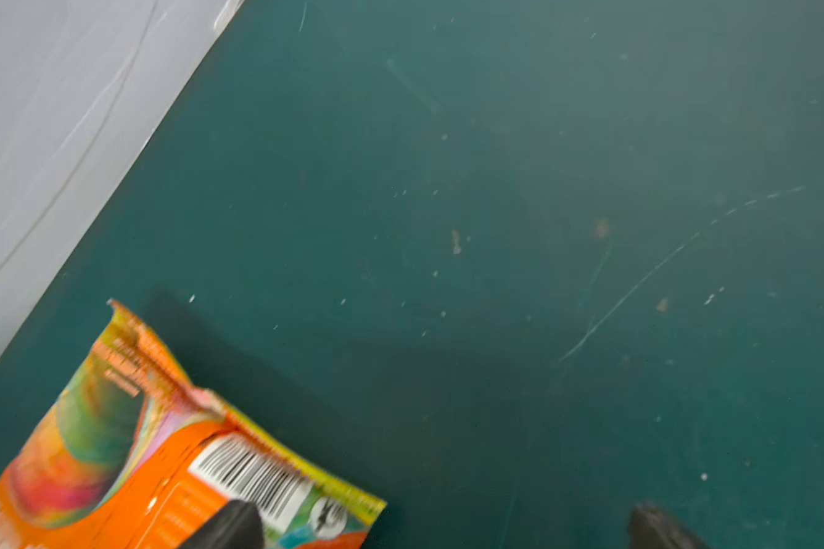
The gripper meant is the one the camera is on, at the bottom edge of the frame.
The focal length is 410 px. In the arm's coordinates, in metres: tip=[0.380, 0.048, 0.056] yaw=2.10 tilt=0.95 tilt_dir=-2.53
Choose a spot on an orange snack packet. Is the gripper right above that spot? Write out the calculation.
Orange snack packet: at (115, 511)
Going straight down, the gripper lands at: (463, 529)
Offset right in the image ≈ -0.101 m
Offset up in the image ≈ 0.005 m
Image right, in the arm's axes = (cos(yaw), sin(yaw)) = (cos(2.10), sin(2.10)) = (-0.505, 0.863)
Image up, in the arm's axes = (-sin(yaw), cos(yaw)) = (-0.863, -0.505)
Move = offset right × image right + offset up × image up = -0.101 × (-0.505, 0.863) + 0.005 × (-0.863, -0.505) = (0.047, -0.090) m
Goal = tip + move = (0.380, 0.048) + (0.047, -0.090) = (0.427, -0.042) m
Distance to move = √(0.047² + (-0.090)²) = 0.102 m
Lined up (within 0.02 m)? 0.102 ≥ 0.02, so no
